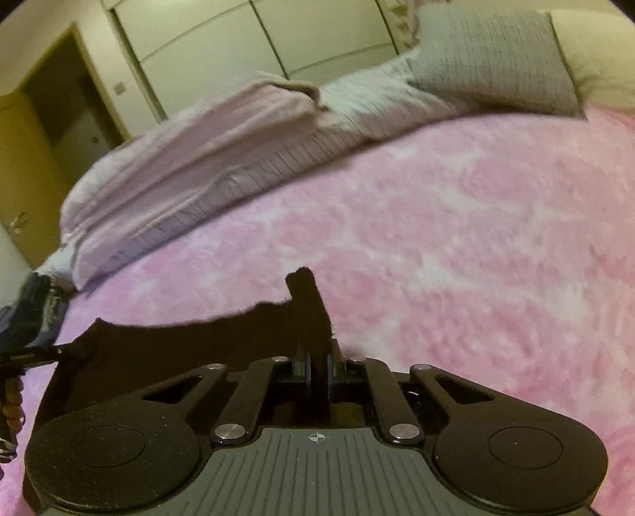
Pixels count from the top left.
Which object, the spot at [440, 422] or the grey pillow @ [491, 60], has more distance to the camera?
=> the grey pillow @ [491, 60]
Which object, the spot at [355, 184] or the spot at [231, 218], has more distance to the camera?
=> the spot at [231, 218]
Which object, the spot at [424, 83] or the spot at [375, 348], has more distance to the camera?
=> the spot at [424, 83]
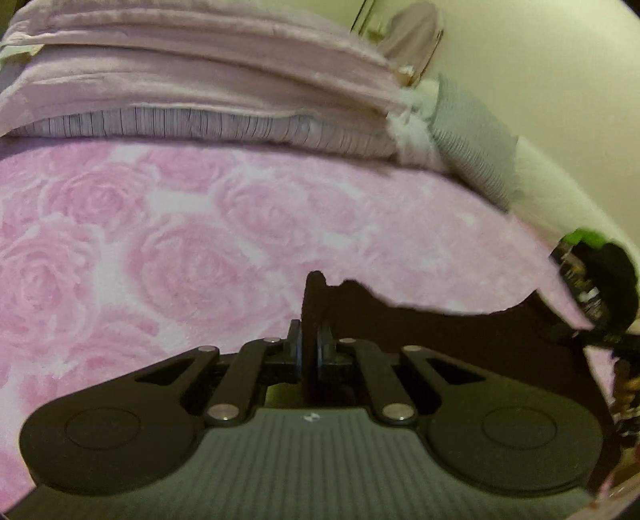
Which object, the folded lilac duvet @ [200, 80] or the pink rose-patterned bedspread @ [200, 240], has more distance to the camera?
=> the folded lilac duvet
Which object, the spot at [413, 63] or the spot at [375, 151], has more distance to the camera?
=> the spot at [413, 63]
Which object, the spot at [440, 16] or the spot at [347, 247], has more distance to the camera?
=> the spot at [440, 16]
